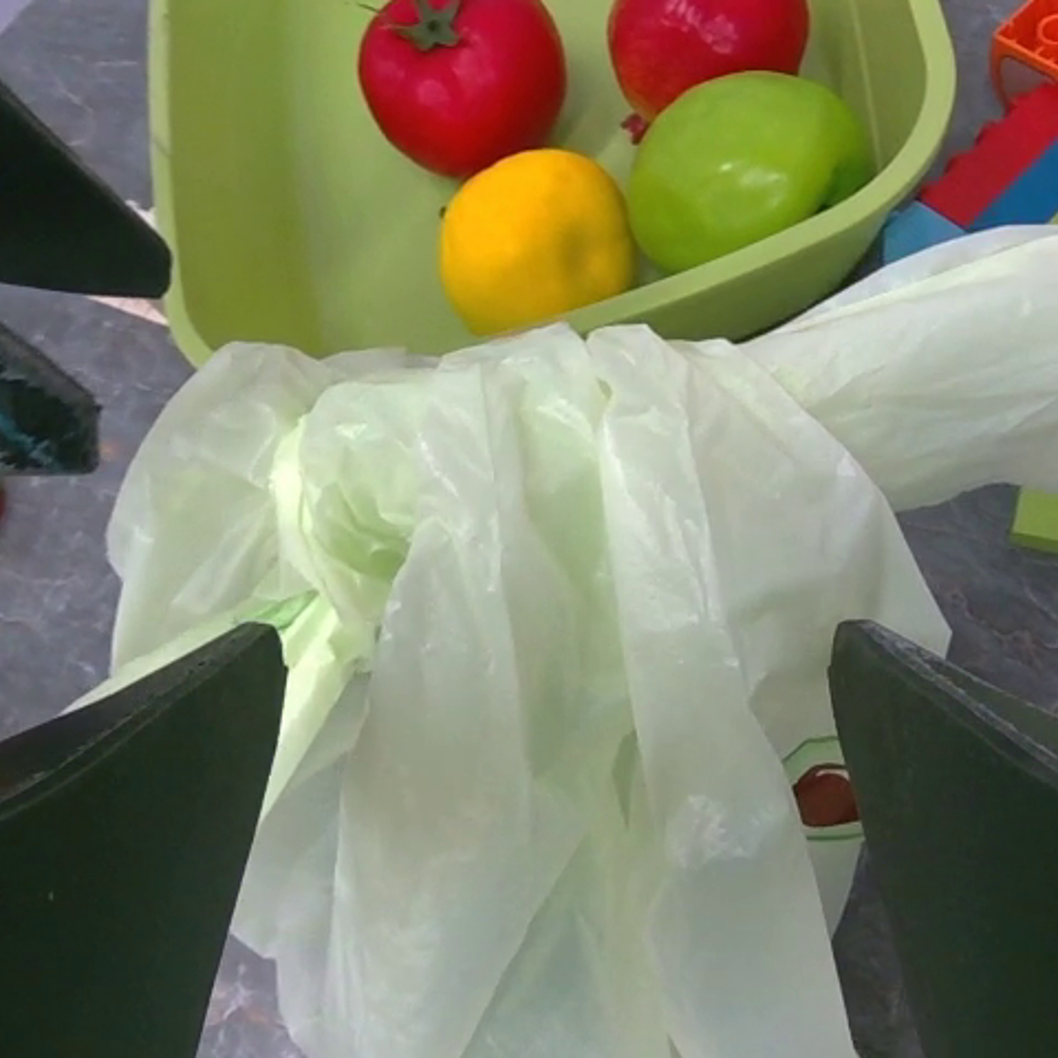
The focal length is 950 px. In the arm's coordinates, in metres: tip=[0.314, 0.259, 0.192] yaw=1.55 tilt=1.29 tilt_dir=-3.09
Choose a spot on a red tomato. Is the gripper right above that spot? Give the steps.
Red tomato: pixel (461, 56)
Spot straight below the gripper: (556, 641)
Offset right in the image ~ -0.064 m
Offset up in the image ~ 0.262 m
Image right, in the arm's axes = (cos(yaw), sin(yaw)) = (cos(1.55), sin(1.55)) = (0.021, 1.000)
Image up, in the arm's axes = (-sin(yaw), cos(yaw)) = (-1.000, 0.021)
Move = offset right * image right + offset up * image up = -0.064 * (0.021, 1.000) + 0.262 * (-1.000, 0.021) = (-0.263, -0.058) m
Target = tip + move = (0.314, 0.259) + (-0.263, -0.058) = (0.051, 0.201) m
Length of the move = sqrt((-0.263)**2 + (-0.058)**2) = 0.269 m
Lined up (within 0.02 m)? 0.269 >= 0.02, so no
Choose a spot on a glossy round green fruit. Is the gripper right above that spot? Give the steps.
Glossy round green fruit: pixel (752, 155)
Spot straight below the gripper: (556, 641)
Offset right in the image ~ 0.038 m
Offset up in the image ~ 0.183 m
Image right, in the arm's axes = (cos(yaw), sin(yaw)) = (cos(1.55), sin(1.55)) = (0.021, 1.000)
Image up, in the arm's axes = (-sin(yaw), cos(yaw)) = (-1.000, 0.021)
Move = offset right * image right + offset up * image up = 0.038 * (0.021, 1.000) + 0.183 * (-1.000, 0.021) = (-0.182, 0.042) m
Target = tip + move = (0.314, 0.259) + (-0.182, 0.042) = (0.132, 0.301) m
Length of the move = sqrt((-0.182)**2 + 0.042**2) = 0.187 m
Lined up (within 0.02 m)? 0.187 >= 0.02, so no
